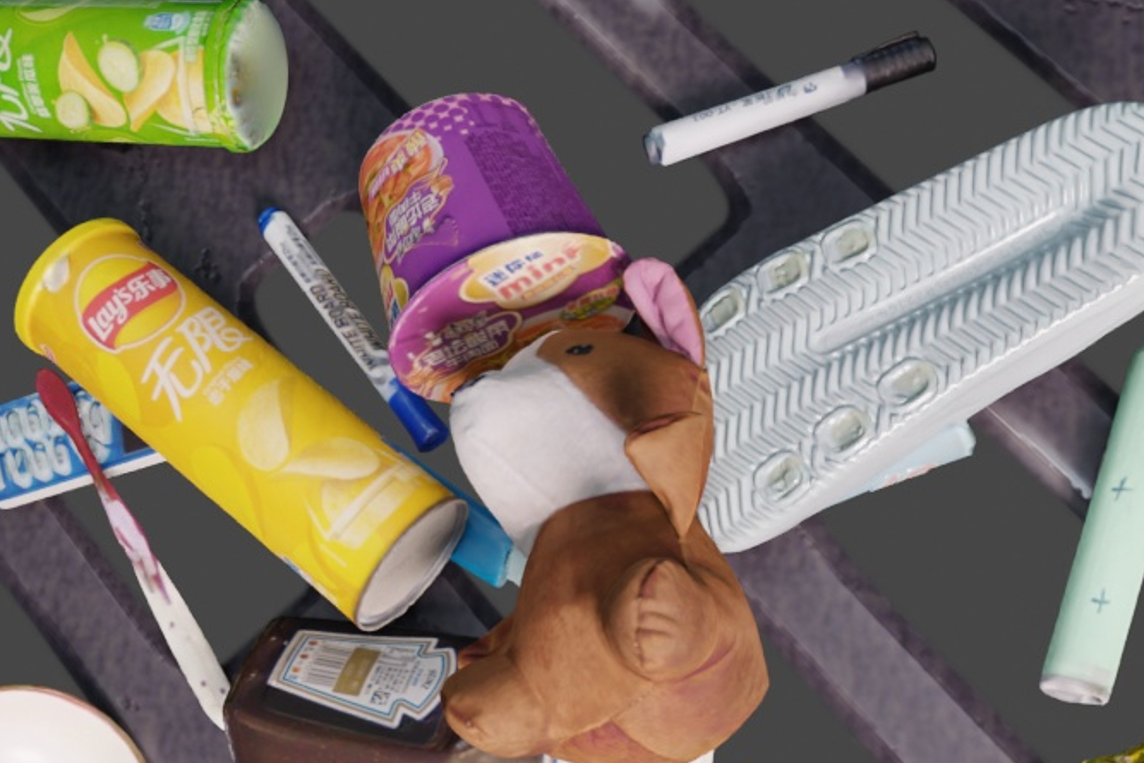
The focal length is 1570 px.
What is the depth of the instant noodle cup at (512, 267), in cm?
67.6
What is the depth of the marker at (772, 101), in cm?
69.9
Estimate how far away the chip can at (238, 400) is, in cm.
68.2
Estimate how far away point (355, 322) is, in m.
0.720
